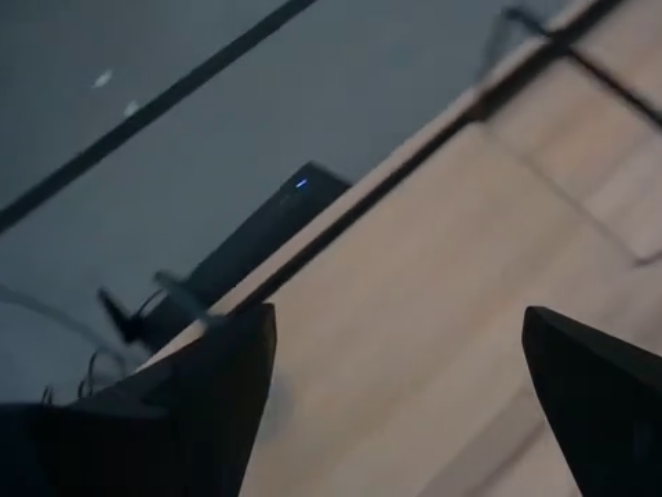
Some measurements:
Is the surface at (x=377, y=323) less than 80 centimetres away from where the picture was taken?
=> Yep.
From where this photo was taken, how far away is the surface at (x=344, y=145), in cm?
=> About 143 centimetres.
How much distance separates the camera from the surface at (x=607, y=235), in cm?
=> About 37 centimetres.
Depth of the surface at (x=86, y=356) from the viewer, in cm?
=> About 131 centimetres.
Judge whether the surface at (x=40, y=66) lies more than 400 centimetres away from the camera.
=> Nope.
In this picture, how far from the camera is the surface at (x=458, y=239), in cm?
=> About 39 centimetres.
